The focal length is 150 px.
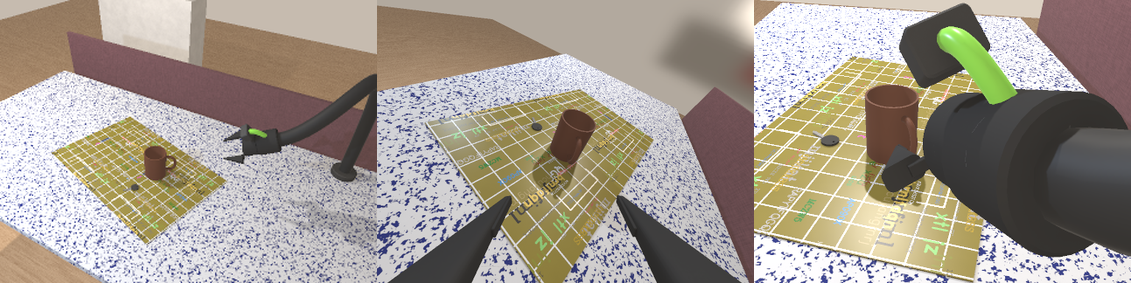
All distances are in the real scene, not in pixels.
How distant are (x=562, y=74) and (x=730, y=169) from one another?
77.5 centimetres

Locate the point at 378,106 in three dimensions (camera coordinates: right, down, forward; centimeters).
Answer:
(-37.6, -7.0, 30.8)

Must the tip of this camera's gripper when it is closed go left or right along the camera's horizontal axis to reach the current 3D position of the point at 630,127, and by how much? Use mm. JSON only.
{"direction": "right", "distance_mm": 255}

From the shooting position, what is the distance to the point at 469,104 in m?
0.400

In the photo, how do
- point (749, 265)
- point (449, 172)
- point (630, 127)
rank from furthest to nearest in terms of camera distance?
1. point (630, 127)
2. point (749, 265)
3. point (449, 172)

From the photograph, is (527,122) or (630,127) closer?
(527,122)

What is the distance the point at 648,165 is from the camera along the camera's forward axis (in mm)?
461

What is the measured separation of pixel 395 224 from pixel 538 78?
59.3cm

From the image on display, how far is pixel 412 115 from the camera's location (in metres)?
0.317

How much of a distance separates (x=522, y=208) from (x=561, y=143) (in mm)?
145

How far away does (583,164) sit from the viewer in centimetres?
37.3

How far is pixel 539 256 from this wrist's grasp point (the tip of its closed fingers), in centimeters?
18.3

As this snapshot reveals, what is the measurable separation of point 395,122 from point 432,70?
7.551ft

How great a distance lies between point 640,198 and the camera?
1.175 feet

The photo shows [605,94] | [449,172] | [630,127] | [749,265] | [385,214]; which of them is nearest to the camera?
[385,214]

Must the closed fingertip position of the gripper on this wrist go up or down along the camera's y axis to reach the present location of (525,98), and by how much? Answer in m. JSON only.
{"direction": "up", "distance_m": 0.177}

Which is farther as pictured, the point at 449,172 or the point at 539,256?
the point at 449,172

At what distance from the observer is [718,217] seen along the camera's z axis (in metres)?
0.398

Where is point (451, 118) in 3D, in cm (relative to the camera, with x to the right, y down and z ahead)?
(-25.5, -5.0, 34.3)

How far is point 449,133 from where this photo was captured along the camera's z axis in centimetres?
31.4

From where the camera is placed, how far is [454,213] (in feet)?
0.731

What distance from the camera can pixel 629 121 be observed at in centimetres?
64.2

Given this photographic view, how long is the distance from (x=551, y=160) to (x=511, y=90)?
30.9cm

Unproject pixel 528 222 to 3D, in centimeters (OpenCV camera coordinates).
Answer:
(-5.9, 12.9, 24.4)

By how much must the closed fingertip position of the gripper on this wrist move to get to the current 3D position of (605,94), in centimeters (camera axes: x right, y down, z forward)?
(19.9, -27.0, 67.8)

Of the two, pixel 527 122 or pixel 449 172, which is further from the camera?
pixel 527 122

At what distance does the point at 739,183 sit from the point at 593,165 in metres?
0.496
